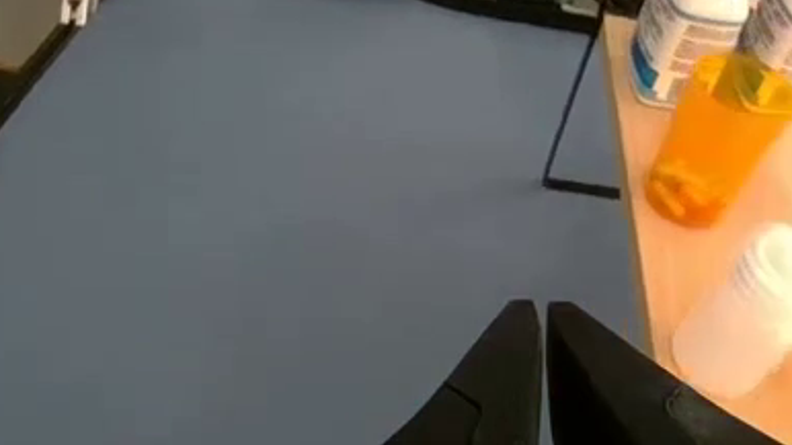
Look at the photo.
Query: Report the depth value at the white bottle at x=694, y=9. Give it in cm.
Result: 30.1 cm.
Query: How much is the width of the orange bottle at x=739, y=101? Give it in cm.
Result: 3.7 cm.
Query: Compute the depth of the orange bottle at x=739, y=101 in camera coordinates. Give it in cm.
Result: 25.3 cm.
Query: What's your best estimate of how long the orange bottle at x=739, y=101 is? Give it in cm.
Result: 7.2 cm.
